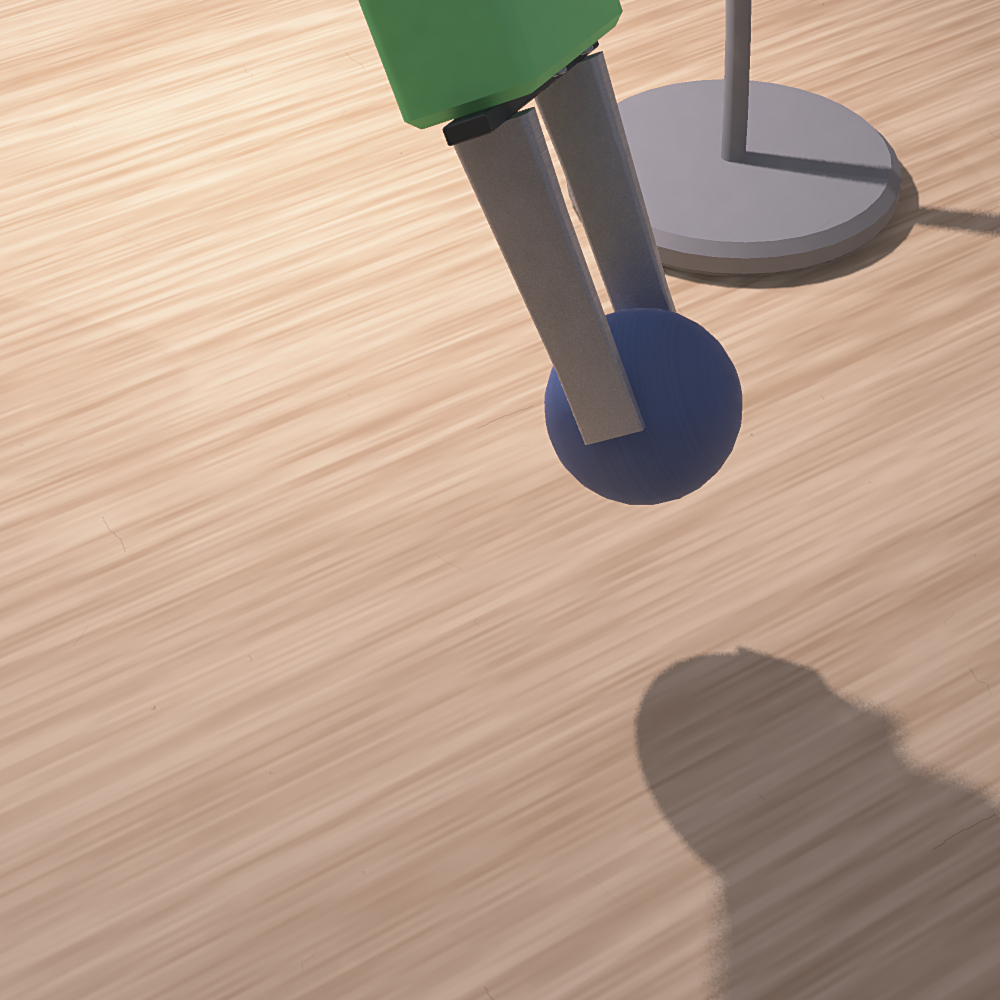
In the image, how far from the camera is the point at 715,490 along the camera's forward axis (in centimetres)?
80.0

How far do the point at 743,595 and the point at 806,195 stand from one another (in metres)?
0.247

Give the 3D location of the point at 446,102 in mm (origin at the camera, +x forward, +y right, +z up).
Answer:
(617, -16, 118)

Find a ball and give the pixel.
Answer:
(671, 408)

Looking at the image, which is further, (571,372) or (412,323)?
(412,323)

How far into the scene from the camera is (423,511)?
793 millimetres

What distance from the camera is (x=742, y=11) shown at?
90.3cm

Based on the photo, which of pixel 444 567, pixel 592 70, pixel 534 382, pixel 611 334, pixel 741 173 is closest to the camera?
pixel 611 334

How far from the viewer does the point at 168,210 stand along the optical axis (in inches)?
37.74

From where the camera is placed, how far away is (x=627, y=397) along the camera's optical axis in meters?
0.659

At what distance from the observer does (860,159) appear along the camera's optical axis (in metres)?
0.950

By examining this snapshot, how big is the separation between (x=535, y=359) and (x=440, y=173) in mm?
155

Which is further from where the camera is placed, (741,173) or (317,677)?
(741,173)

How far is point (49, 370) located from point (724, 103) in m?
0.322

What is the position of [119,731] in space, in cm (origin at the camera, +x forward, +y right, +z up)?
(70.7, -13.0, -7.9)

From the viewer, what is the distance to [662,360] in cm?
67.1

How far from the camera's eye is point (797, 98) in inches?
39.10

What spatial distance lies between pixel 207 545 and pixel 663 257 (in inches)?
10.02
